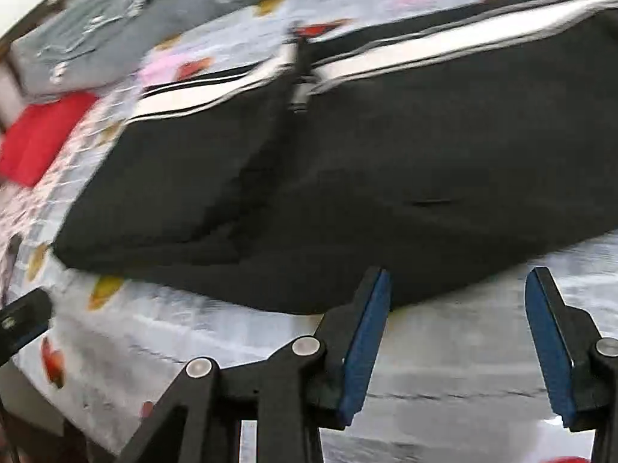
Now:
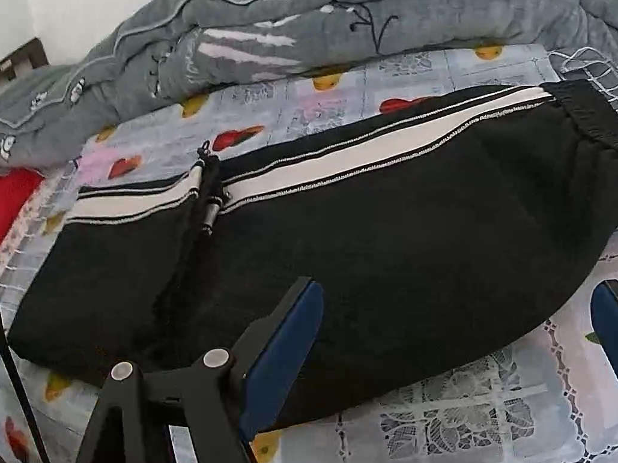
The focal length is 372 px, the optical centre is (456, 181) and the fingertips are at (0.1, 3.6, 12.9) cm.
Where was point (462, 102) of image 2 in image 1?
out of view
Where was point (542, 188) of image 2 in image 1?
out of view
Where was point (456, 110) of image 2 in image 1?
out of view
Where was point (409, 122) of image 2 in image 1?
[522, 6]
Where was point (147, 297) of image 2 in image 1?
[226, 178]
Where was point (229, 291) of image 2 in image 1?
[324, 166]
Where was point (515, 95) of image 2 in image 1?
out of view
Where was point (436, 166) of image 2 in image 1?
[554, 50]
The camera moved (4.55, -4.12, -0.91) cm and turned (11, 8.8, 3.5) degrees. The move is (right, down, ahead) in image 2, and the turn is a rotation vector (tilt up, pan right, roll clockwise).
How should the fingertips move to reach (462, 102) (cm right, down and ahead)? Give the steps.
Match in image 1: out of view, so can't triangulate
Estimated depth ≈ 34.4 cm
Right of the camera ≈ 0.6 cm
Down from the camera ≈ -7.5 cm
Offset = (right, down, depth) - fingertips = (0.6, -7.5, 34.4) - (0.1, 3.6, 12.9) = (0.5, -11.1, 21.5) cm
If I closed now, would that point be between the fingertips? no
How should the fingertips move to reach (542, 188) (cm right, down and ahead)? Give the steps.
Match in image 1: out of view, so can't triangulate
Estimated depth ≈ 25.3 cm
Right of the camera = (x - centre x) · depth / focal length = (542 - 456) · 25.3 / 372 = 5.8 cm
Down from the camera = (y - centre y) · depth / focal length = (188 - 181) · 25.3 / 372 = 0.5 cm
Offset = (right, down, depth) - fingertips = (5.8, 0.5, 25.3) - (0.1, 3.6, 12.9) = (5.7, -3.1, 12.4) cm
If I closed now, would that point be between the fingertips? no
